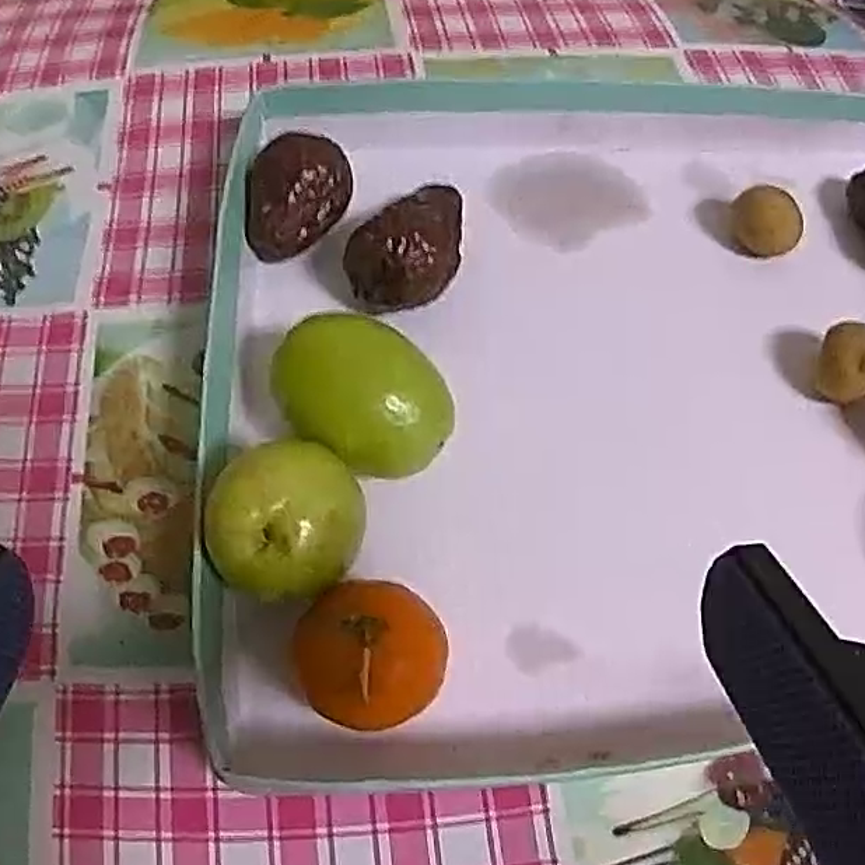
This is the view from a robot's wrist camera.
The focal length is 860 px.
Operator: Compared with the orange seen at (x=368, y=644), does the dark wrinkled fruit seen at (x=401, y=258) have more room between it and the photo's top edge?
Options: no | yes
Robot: no
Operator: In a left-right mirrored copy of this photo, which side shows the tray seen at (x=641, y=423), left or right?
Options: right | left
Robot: left
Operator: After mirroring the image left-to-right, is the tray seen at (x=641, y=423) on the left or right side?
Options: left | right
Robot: left
